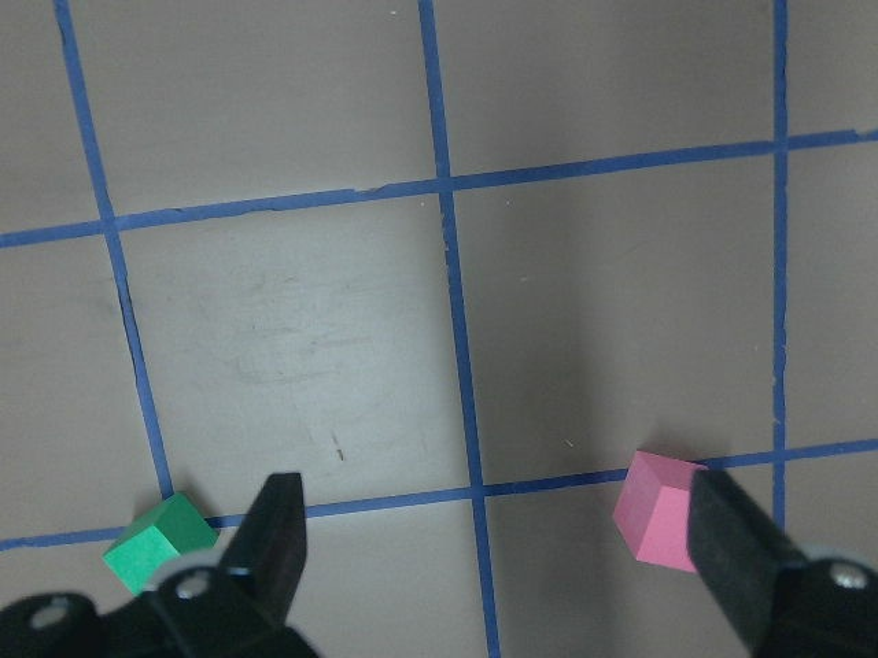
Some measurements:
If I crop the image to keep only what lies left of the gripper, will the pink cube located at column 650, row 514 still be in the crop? no
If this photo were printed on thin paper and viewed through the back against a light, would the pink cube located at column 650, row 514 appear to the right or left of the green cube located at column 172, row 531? left
